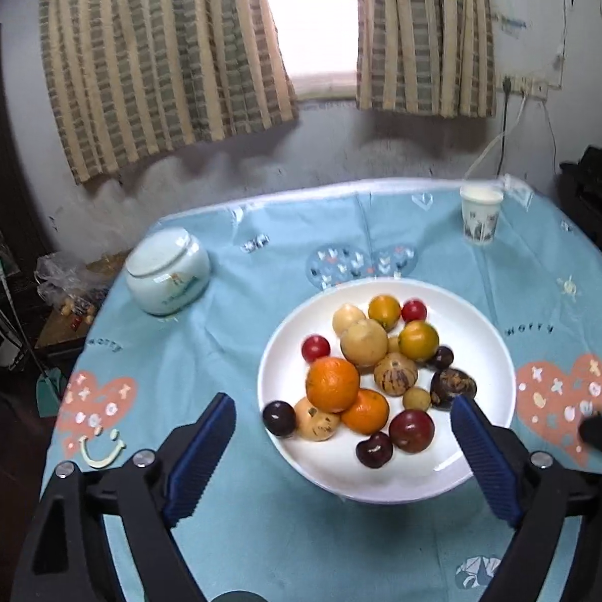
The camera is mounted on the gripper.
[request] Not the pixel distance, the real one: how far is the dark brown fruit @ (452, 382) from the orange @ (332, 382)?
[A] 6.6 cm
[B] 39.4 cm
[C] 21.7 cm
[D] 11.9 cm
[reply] D
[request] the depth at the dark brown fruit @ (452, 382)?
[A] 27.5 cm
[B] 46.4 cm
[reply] A
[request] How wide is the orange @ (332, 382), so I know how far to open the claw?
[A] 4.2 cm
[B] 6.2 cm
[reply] A
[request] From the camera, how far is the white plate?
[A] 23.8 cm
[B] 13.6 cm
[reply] A
